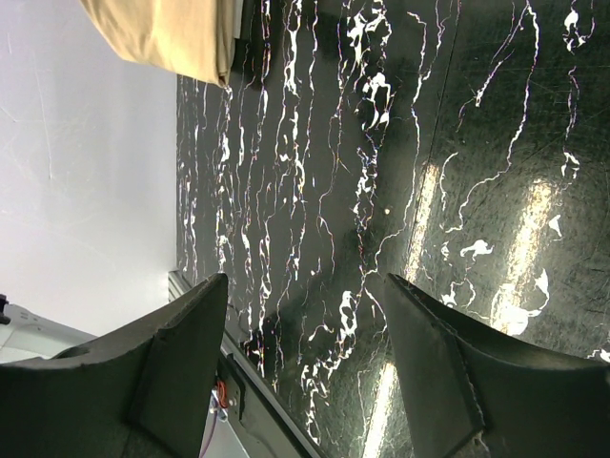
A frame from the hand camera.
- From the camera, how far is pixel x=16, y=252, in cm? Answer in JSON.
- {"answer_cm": 68.9}
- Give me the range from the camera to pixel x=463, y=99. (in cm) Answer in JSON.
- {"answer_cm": 23.9}
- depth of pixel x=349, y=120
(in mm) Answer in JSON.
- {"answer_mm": 328}
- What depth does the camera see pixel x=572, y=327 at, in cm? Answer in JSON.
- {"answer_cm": 20.1}
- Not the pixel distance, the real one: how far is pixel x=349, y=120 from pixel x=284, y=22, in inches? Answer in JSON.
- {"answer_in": 6.1}
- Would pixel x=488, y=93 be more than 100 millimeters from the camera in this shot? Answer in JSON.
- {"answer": true}
